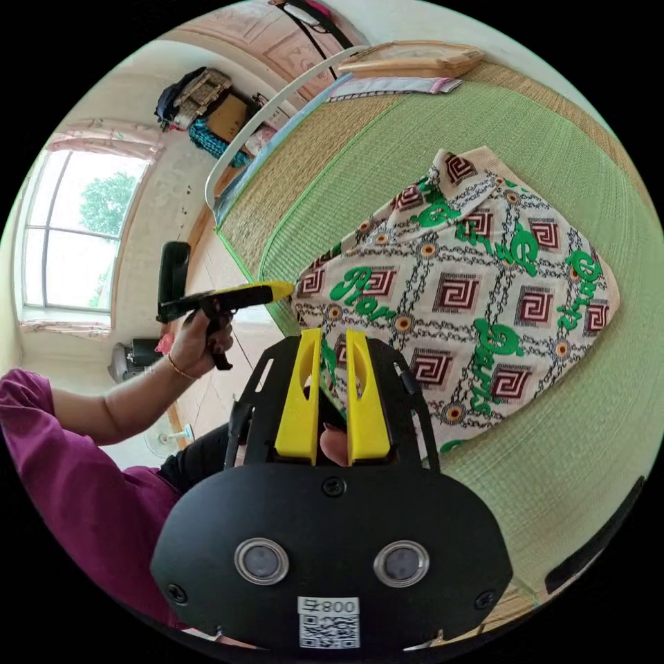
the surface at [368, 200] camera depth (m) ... 0.248
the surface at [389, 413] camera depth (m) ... 0.071
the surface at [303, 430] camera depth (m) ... 0.065
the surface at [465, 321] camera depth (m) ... 0.186
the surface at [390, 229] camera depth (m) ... 0.223
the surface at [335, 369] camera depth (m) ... 0.246
